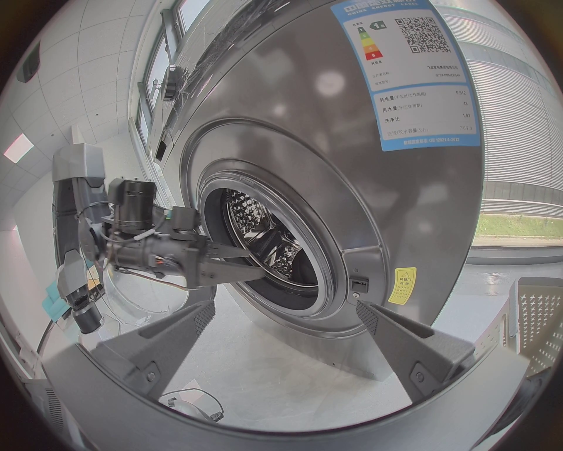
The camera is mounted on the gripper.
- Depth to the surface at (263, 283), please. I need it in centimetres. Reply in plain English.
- From the viewpoint of this photo, the surface at (263, 283) is 40.4cm away.
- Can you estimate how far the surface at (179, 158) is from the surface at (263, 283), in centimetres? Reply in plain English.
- Straight-line distance, the surface at (263, 283) to the surface at (179, 158): 36.0cm.
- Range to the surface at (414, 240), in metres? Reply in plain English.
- Measured from the camera, the surface at (414, 240) is 0.093m away.
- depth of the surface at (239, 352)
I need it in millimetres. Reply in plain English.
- The surface at (239, 352) is at a depth of 514mm.
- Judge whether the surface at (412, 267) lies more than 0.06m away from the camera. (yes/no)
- yes
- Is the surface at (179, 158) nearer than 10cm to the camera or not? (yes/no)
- no
